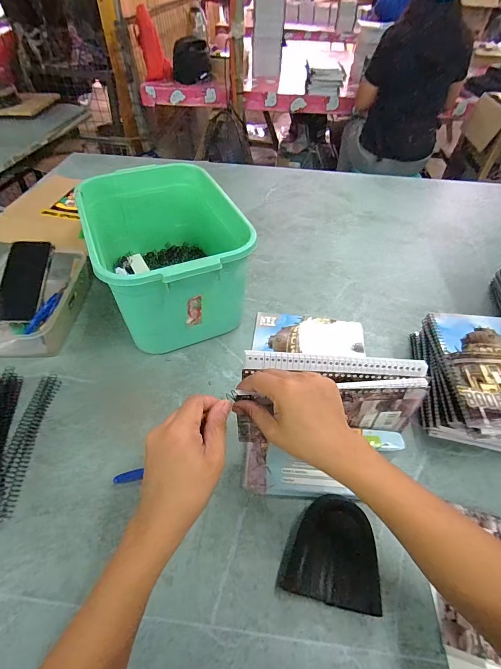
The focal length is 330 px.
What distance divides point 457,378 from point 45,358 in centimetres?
65.3

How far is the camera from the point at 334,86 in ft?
5.85

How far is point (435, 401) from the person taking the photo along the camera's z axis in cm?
49.0

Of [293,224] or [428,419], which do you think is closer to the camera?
[428,419]

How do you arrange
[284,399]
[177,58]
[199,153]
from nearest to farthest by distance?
1. [284,399]
2. [177,58]
3. [199,153]

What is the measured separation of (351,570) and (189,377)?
34.1 centimetres

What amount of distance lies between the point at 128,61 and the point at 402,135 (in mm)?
1558

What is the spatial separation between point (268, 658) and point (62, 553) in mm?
257

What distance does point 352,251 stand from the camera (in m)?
0.81

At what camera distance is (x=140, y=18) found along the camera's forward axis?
1.85 meters

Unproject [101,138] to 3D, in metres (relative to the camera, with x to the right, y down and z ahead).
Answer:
(-0.970, -1.274, 2.176)

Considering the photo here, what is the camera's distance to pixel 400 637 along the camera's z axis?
35.3cm

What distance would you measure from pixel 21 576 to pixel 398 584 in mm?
433

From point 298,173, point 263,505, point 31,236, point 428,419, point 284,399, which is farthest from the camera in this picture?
point 298,173

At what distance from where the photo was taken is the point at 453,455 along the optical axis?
1.573 ft

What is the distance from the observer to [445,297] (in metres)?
0.71

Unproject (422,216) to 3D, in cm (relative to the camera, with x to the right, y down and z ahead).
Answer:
(47.3, -32.5, 92.2)

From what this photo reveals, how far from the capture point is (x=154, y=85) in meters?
1.87

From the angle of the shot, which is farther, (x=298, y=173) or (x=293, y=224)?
(x=298, y=173)

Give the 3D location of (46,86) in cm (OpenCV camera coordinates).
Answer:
(-130.3, -158.0, 213.5)

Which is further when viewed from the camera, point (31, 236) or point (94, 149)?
point (94, 149)

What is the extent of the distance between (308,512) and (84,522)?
27.6 cm

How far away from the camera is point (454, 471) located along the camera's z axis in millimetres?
465
